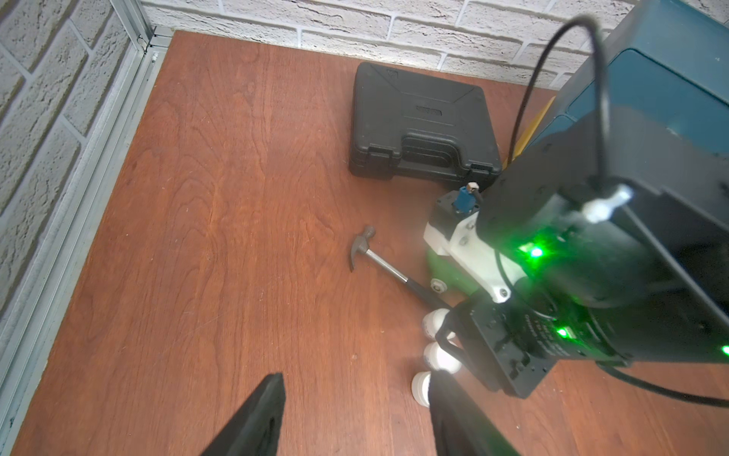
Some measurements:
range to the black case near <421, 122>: 39 cm.
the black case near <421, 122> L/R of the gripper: Right.
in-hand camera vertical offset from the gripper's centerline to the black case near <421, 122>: 5 cm up.
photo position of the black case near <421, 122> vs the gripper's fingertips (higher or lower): Higher.
